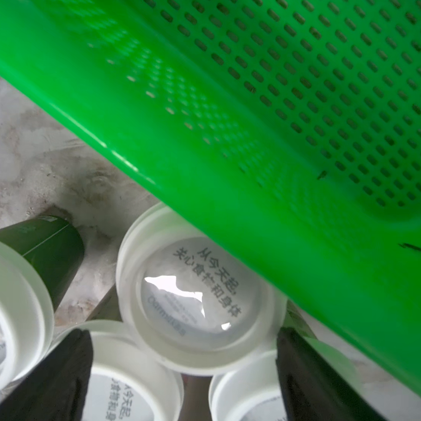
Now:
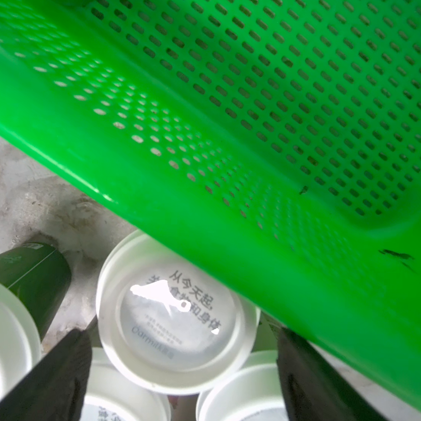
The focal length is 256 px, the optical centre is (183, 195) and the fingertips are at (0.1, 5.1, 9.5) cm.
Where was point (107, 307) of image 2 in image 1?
[127, 279]
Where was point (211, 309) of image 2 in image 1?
[235, 294]
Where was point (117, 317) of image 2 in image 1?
[135, 291]
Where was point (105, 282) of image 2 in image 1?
[126, 254]
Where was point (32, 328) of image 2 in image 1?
[46, 299]
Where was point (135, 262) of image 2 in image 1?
[156, 236]
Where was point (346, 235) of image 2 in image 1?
[365, 225]
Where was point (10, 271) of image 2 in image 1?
[25, 240]
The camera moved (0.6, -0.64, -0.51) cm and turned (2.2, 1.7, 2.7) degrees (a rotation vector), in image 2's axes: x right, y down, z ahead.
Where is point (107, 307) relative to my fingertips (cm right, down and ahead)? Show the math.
Same point in image 1: (127, 279)
Lens distortion: small, but non-square pixels can throw off triangulation
Estimated depth ≈ 10.3 cm
Right of the camera ≈ -3.1 cm
Down from the camera ≈ 4.2 cm
From the fingertips = (right, down, depth) - fingertips = (-3.1, 4.2, 10.3) - (0.1, 5.1, 9.5) = (-3.2, -0.9, 0.8) cm
Between the fingers? maybe
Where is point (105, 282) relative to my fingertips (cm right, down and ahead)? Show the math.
Same point in image 1: (126, 254)
Lens distortion: small, but non-square pixels can throw off triangulation
Estimated depth ≈ 10.6 cm
Right of the camera ≈ -3.2 cm
Down from the camera ≈ 3.4 cm
From the fingertips = (right, down, depth) - fingertips = (-3.2, 3.4, 10.6) - (0.1, 5.1, 9.5) = (-3.3, -1.7, 1.1) cm
Between the fingers? no
